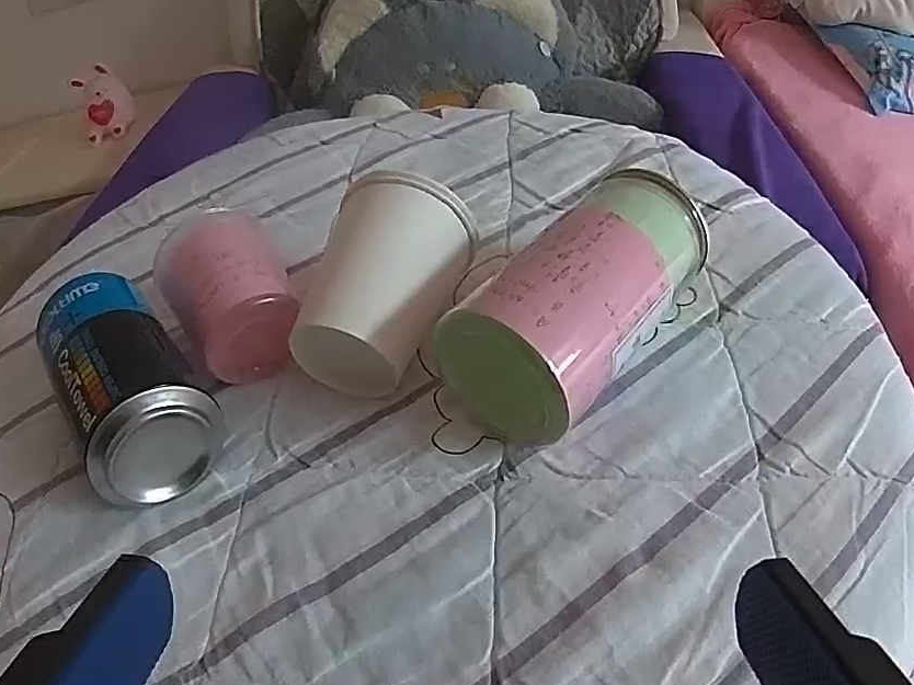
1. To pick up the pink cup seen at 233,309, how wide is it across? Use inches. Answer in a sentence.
It's about 2.2 inches across.
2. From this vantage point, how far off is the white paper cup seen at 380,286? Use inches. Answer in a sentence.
I'd say 11.5 inches.
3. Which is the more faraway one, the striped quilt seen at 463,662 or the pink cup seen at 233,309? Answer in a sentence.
The pink cup is farther.
